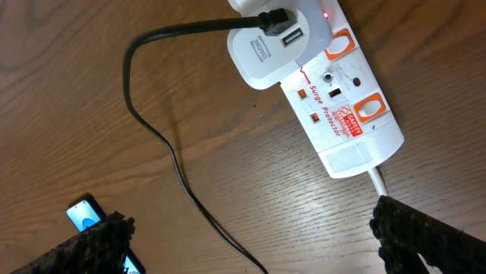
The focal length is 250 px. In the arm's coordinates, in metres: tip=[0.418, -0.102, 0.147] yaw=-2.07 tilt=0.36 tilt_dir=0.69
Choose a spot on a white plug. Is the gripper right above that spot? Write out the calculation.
White plug: pixel (274, 46)
Spot straight below the gripper: (295, 126)
Gap right in the picture ≈ -0.011 m
Gap up in the picture ≈ 0.069 m
Picture right, in the arm's axes = (cos(yaw), sin(yaw)) = (cos(-2.07), sin(-2.07)) = (-0.479, -0.878)
Picture up, in the arm's axes = (-sin(yaw), cos(yaw)) = (0.878, -0.479)
Move = gap right * picture right + gap up * picture up = -0.011 * (-0.479, -0.878) + 0.069 * (0.878, -0.479) = (0.066, -0.023) m
Target = tip + move = (0.418, -0.102) + (0.066, -0.023) = (0.484, -0.125) m
Distance to move = sqrt(0.066^2 + (-0.023)^2) = 0.070 m
Lined up (within 0.02 m)? 0.070 >= 0.02, so no
